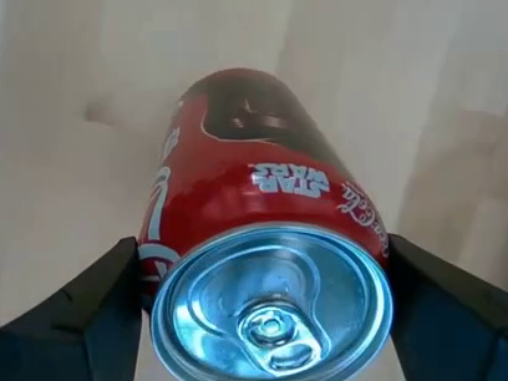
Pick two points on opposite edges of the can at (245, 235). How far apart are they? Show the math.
True size ≈ 5.5 cm
Opposite edges: (139, 243), (384, 226)
Apparent size = √((384 − 139)² + (243 − 226)²) = 246 px
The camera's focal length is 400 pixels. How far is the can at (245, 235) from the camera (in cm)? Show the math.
Distance from the camera = focal length × true size ÷ apparent size = 400 × 5.5 ÷ 246 = 8.9 cm
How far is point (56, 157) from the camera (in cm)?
21.4
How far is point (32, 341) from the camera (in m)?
0.056
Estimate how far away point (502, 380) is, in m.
0.064
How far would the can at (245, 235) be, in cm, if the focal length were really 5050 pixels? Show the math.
Distance from the camera = focal length × true size ÷ apparent size = 5050 × 5.5 ÷ 246 = 112.9 cm
